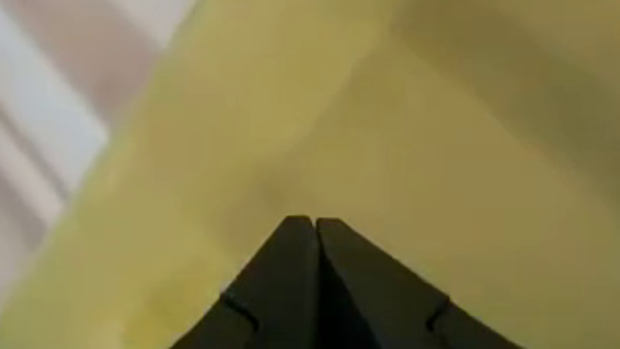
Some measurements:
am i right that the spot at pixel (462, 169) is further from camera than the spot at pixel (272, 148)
No.

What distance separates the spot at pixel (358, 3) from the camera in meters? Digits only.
0.169

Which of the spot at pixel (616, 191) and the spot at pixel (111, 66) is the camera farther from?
spot at pixel (111, 66)

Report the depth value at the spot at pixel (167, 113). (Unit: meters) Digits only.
0.217

